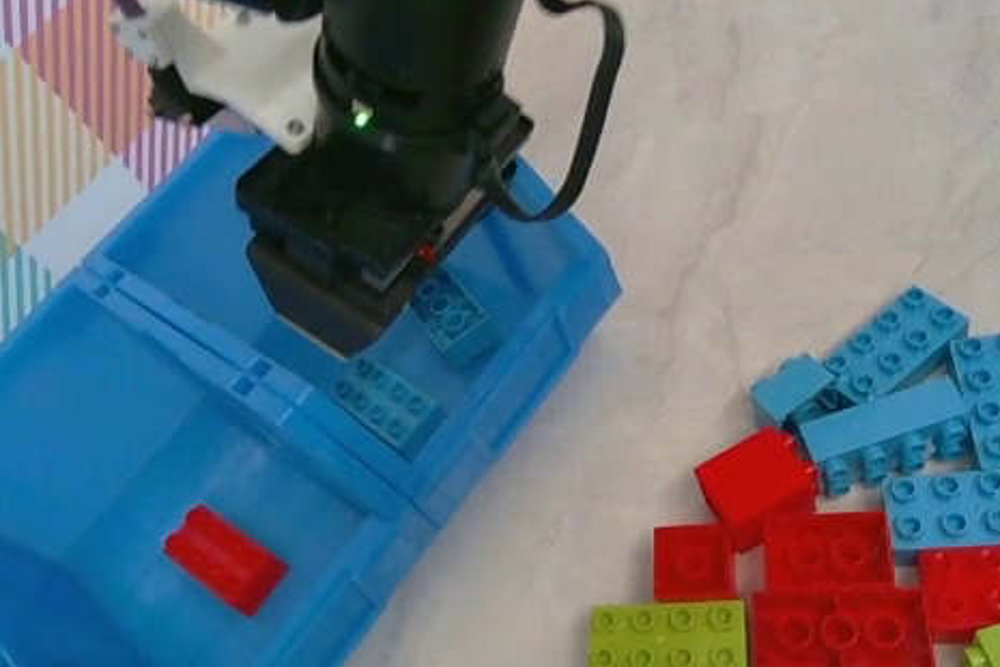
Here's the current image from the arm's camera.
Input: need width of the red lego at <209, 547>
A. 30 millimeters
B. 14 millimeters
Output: A
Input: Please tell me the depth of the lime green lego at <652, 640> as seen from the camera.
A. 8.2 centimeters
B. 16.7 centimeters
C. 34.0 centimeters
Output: C
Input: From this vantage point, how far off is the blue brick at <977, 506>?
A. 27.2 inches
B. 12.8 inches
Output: B
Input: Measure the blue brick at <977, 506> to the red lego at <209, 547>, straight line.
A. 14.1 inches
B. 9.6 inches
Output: A
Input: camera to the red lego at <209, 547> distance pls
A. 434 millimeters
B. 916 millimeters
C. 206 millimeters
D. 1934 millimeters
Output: A
